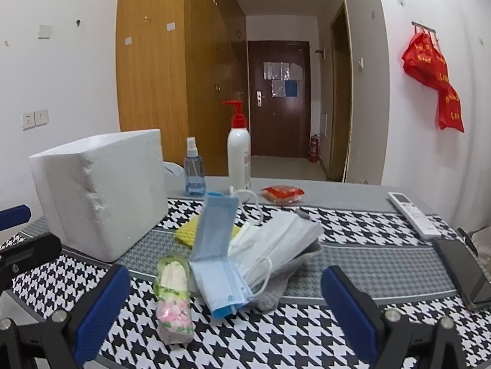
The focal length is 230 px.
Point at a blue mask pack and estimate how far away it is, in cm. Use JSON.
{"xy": [225, 292], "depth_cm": 20.7}
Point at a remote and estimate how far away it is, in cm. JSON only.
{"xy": [421, 223], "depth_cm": 30.3}
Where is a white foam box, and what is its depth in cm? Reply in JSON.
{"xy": [100, 189], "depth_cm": 25.8}
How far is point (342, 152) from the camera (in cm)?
252.9
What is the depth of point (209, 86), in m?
1.794
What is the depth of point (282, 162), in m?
3.562
